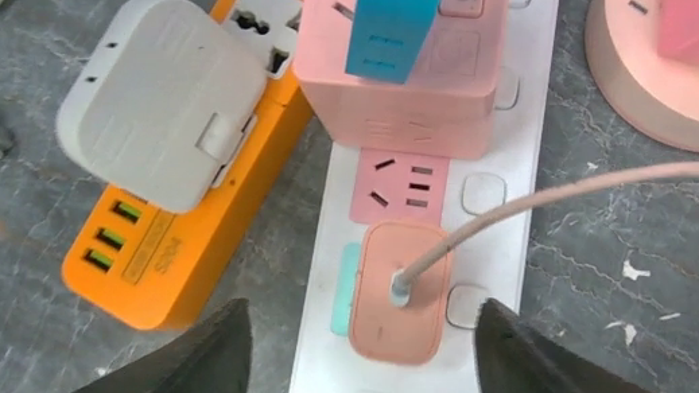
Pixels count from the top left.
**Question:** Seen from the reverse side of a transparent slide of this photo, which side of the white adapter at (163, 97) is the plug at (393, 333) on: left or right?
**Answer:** left

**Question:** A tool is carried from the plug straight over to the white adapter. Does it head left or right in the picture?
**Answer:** left

